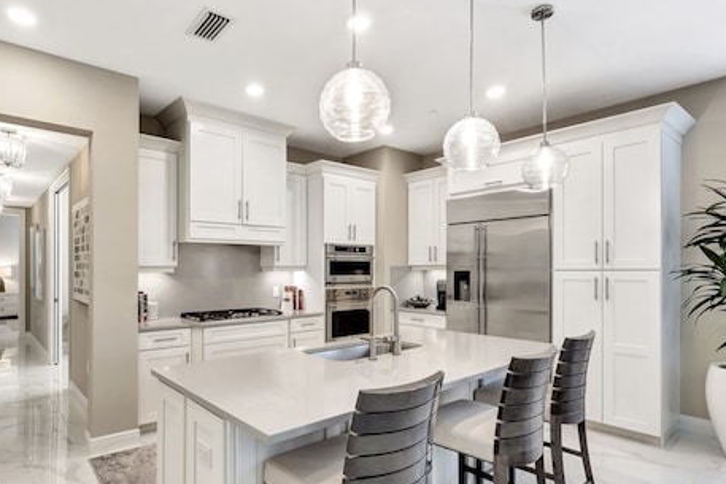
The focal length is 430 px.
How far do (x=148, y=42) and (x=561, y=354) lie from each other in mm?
3085

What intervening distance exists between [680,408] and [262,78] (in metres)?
4.40

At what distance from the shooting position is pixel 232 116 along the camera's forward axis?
4.00 metres

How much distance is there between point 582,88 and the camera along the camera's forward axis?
3.90 m

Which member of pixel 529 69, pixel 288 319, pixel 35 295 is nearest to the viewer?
pixel 529 69

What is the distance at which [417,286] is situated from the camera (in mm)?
5683

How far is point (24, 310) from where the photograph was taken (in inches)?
304

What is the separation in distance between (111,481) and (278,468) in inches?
73.8

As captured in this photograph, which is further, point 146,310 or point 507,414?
point 146,310

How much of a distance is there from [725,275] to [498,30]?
7.66 feet

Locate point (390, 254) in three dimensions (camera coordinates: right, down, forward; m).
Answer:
(0.30, 0.17, 5.28)

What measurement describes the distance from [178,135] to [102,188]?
1.01 meters

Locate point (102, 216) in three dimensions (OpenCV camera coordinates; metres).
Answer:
(-1.94, -0.18, 3.06)

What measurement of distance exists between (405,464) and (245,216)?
318 cm

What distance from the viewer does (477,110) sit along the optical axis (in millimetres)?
4375

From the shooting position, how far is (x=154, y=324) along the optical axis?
348cm

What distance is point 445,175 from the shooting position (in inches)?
201

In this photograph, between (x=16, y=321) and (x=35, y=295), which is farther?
(x=16, y=321)

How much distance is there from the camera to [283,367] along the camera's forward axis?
197 centimetres

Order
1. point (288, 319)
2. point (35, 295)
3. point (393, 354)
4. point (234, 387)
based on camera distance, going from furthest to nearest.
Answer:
point (35, 295) > point (288, 319) > point (393, 354) > point (234, 387)

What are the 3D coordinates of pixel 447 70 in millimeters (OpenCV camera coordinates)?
(615, -1279, 3468)

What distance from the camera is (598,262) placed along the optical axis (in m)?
3.79

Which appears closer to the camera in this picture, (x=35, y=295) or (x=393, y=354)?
(x=393, y=354)
